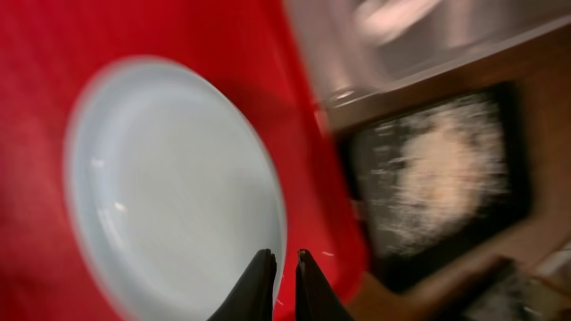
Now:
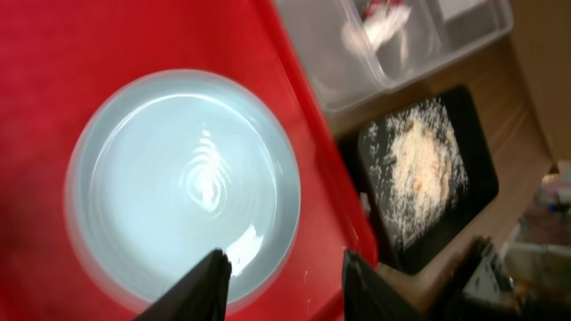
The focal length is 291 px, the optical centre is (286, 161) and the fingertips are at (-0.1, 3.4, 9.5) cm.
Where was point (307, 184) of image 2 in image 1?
[295, 183]
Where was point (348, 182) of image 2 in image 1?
[341, 185]
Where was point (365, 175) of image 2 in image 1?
[357, 179]
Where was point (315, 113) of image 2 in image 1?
[309, 107]
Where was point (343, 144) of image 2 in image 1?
[339, 143]
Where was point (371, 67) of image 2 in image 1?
[366, 65]
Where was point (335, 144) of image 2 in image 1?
[331, 141]
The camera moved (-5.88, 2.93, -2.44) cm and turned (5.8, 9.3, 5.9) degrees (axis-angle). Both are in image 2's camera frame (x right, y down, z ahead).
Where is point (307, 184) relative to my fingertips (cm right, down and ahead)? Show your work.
Match in image 1: (295, 183)
Lens distortion: small
Corrected for the turn = (295, 183) rotated by (-5.8, -9.3, -5.9) degrees = (251, 215)
Disparity in x = 251 − 307 = -56 px
Pixels from centre = 251 − 286 = -35 px
Depth = (focal length × move right − pixels from centre × move ahead) / disparity = (291 × (-5.88) − (-35) × (-2.44)) / (-56) = (-1711.08 − 85.4) / (-56) = -1796.48 / (-56) = 32.1 cm
Right of the camera = (x − centre x) × depth / focal length = (307 − 286) × 32.1 / 291 = 2.3 cm
Down from the camera = (y − centre y) × depth / focal length = (184 − 161) × 32.1 / 291 = 2.5 cm
From the fingertips = (right, down, depth) − fingertips = (2.3, 2.5, 32.1) − (-0.1, 3.4, 9.5) = (2.4, -0.9, 22.6) cm
Is that point where the fingertips would close? no
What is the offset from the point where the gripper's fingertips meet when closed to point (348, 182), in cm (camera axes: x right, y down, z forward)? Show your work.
Match in image 1: (341, 185)
Lens distortion: small
Corrected for the turn = (341, 185) rotated by (-5.8, -9.3, -5.9) degrees = (297, 211)
Disparity in x = 297 − 348 = -51 px
Pixels from centre = 297 − 286 = 11 px
Depth = (focal length × move right − pixels from centre × move ahead) / disparity = (291 × (-5.88) − 11 × (-2.44)) / (-51) = (-1711.08 − (-26.84)) / (-51) = -1684.24 / (-51) = 33.0 cm
Right of the camera = (x − centre x) × depth / focal length = (348 − 286) × 33.0 / 291 = 7.0 cm
Down from the camera = (y − centre y) × depth / focal length = (182 − 161) × 33.0 / 291 = 2.4 cm
From the fingertips = (right, down, depth) − fingertips = (7.0, 2.4, 33.0) − (-0.1, 3.4, 9.5) = (7.1, -1.0, 23.5) cm
Is that point where the fingertips would close? no
